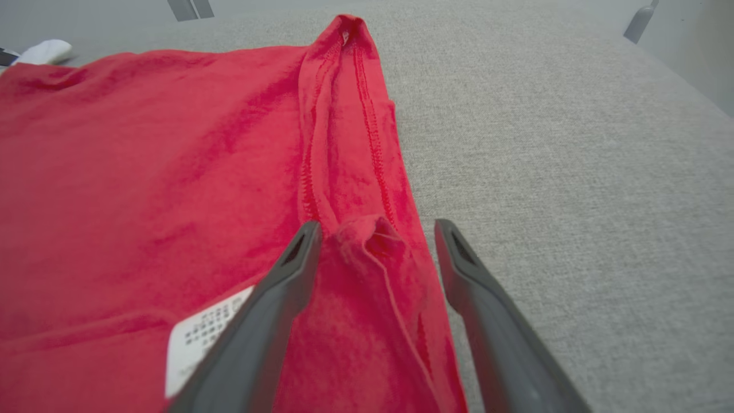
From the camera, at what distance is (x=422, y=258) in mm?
114

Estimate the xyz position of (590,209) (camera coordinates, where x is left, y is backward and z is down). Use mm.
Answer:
(-100, -125, 1)

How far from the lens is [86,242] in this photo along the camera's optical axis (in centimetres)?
12.2

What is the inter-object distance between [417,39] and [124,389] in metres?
0.264

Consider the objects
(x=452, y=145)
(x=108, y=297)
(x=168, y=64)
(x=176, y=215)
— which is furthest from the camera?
(x=168, y=64)

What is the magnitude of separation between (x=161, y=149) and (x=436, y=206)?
0.487ft

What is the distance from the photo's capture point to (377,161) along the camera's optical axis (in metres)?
0.139

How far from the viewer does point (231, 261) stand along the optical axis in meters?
0.117

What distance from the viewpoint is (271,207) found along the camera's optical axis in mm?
131

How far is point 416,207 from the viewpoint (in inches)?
5.03

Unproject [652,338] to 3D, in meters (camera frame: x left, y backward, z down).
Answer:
(-0.101, -0.096, 0.047)

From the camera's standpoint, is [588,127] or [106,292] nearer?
[106,292]

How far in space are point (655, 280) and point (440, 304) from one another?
8.5 cm

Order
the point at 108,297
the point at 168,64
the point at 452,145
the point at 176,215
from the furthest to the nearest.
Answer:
1. the point at 168,64
2. the point at 452,145
3. the point at 176,215
4. the point at 108,297

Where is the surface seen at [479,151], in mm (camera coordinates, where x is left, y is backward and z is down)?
(-58, -146, -29)

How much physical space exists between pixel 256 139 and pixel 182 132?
0.044 meters

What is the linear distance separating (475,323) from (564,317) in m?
0.054

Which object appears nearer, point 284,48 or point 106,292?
point 106,292

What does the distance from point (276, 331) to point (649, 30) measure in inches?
39.31

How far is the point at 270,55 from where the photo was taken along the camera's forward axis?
0.646ft

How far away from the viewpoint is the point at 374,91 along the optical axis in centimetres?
17.1

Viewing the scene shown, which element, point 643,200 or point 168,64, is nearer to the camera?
point 643,200

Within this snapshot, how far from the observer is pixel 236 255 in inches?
4.67
